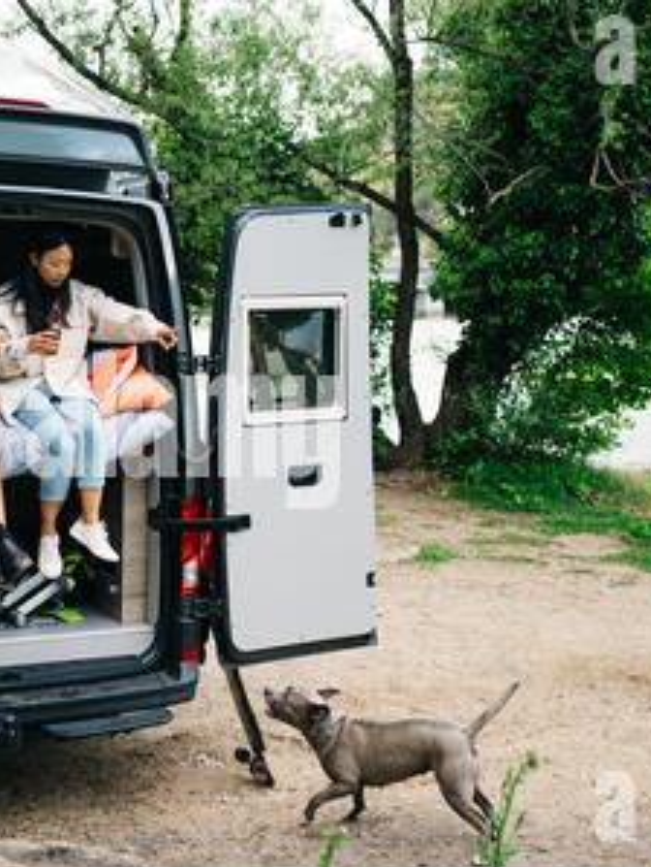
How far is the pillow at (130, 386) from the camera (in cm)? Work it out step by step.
Edges: (90, 386), (170, 386)
True size ~ 32.8 cm
Size in pixels = 170 - 90 = 80 px
Focal length ~ 1380 px
Distance from the camera = focal length * true size / size in pixels = 1380 * 32.8 / 80 = 565.8 cm
